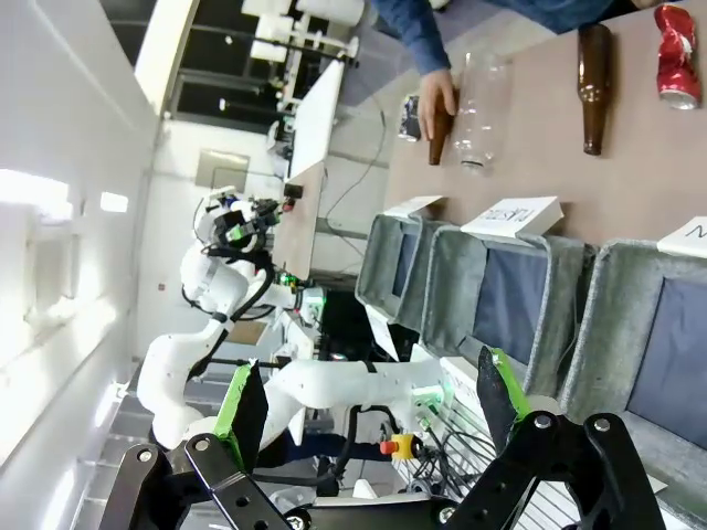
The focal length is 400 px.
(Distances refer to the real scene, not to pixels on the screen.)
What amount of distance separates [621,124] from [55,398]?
3.670 m

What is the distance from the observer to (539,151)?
57.9 cm

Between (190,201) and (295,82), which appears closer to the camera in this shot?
(295,82)

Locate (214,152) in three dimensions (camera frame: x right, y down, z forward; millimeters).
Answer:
(-2035, -1763, 5516)

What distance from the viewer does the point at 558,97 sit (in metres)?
0.538

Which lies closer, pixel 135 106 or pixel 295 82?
pixel 135 106

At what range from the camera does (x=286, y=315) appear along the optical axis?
2.428m

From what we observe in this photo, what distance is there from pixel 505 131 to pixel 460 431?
2.187 ft

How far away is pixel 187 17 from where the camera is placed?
15.910ft

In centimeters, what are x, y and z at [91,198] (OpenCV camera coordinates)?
(-240.0, -68.3, 310.3)

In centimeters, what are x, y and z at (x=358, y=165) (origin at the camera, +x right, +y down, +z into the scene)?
(3.6, -74.2, 270.9)

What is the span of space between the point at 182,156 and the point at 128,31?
2.224 m

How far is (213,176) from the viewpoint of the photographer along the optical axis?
554.6 centimetres

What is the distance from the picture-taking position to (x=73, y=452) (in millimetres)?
2748

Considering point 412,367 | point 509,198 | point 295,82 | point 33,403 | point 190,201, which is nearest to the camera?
point 509,198

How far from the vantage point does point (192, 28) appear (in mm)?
5100

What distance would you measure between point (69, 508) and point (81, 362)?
4.531ft

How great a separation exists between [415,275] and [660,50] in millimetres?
562

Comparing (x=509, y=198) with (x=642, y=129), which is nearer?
(x=642, y=129)

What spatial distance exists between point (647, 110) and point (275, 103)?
5913 millimetres

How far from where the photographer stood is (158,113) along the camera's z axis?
5021 millimetres

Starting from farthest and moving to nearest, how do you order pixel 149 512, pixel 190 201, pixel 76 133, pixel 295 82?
pixel 190 201, pixel 295 82, pixel 76 133, pixel 149 512

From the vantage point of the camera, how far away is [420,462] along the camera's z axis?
3.278 feet
